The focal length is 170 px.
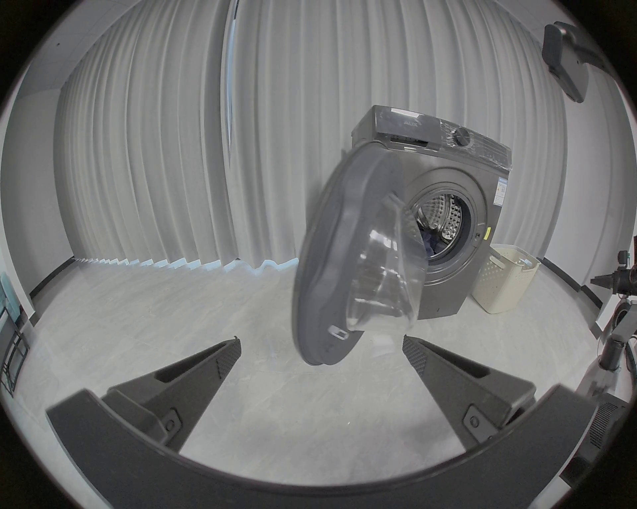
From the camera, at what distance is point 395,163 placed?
247mm

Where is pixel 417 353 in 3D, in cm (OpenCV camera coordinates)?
(5.7, 5.7, 8.1)

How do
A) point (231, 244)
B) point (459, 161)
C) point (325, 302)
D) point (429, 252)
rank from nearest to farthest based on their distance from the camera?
point (325, 302) < point (459, 161) < point (429, 252) < point (231, 244)

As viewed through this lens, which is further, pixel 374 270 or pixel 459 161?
pixel 459 161

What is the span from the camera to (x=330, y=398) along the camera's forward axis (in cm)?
47.7

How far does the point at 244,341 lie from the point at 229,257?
712 mm

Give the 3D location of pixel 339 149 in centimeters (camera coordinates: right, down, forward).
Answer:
(12.0, -58.6, 87.1)

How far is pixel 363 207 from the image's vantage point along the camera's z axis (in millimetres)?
183

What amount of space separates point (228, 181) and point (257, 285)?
0.680m

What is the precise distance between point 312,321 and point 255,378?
0.564 m

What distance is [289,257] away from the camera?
1.234 metres

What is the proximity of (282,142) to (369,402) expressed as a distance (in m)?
1.269

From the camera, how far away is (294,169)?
92.3 centimetres

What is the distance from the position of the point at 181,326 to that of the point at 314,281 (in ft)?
3.060

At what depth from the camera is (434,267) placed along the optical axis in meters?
0.616

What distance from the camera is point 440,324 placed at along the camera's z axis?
728 millimetres

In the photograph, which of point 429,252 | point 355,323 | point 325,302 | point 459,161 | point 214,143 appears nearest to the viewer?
point 325,302

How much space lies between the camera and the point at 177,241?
3.853 feet

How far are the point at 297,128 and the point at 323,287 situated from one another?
961 millimetres

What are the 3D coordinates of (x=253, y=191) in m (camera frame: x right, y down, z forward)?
(-0.398, -0.392, 1.001)

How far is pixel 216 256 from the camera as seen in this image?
1190 mm

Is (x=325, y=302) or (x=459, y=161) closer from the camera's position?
(x=325, y=302)

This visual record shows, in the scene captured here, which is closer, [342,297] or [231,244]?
[342,297]
